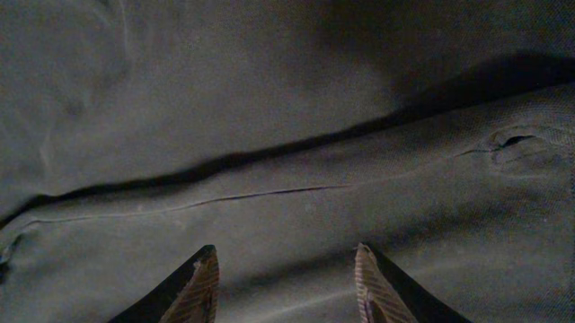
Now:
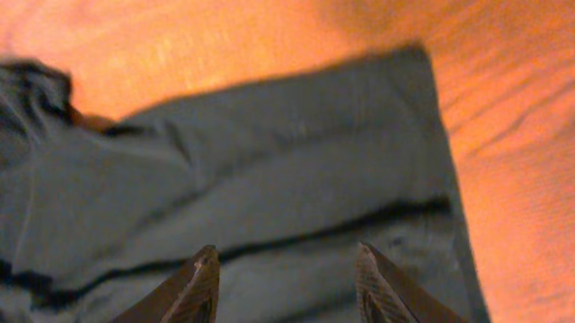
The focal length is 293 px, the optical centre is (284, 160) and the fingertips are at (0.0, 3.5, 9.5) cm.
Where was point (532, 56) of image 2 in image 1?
out of view
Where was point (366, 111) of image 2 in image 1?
out of view
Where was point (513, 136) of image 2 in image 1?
out of view
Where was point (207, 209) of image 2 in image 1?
[146, 98]
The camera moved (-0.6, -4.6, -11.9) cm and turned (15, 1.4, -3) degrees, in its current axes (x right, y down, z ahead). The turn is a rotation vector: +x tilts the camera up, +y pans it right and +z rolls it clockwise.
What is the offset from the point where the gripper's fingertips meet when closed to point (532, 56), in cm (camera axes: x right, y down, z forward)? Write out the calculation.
Match in image 1: out of view, so can't triangulate
Estimated depth ≈ 22.1 cm
Right of the camera ≈ 18.9 cm
Down from the camera ≈ -7.9 cm
From the fingertips = (right, down, depth) - fingertips = (18.9, -7.9, 22.1) - (0.0, 3.5, 9.5) = (18.9, -11.4, 12.6) cm
Between the fingers? no
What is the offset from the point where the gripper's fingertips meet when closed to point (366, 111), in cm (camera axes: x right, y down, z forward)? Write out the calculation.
Match in image 1: out of view, so can't triangulate
Estimated depth ≈ 25.2 cm
Right of the camera = (x - centre x) * depth / focal length = (366 - 284) * 25.2 / 293 = 7.1 cm
Down from the camera = (y - centre y) * depth / focal length = (111 - 160) * 25.2 / 293 = -4.2 cm
From the fingertips = (right, down, depth) - fingertips = (7.1, -4.2, 25.2) - (0.0, 3.5, 9.5) = (7.1, -7.7, 15.7) cm
Between the fingers? no
